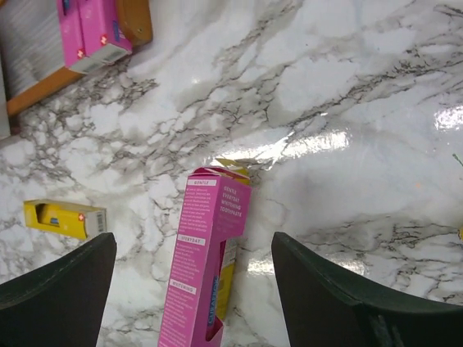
To grasp the pink carton @ <107, 45>, the jaws have to slide left.
Relative to my fingers, the yellow carton @ <74, 220> is on my left.
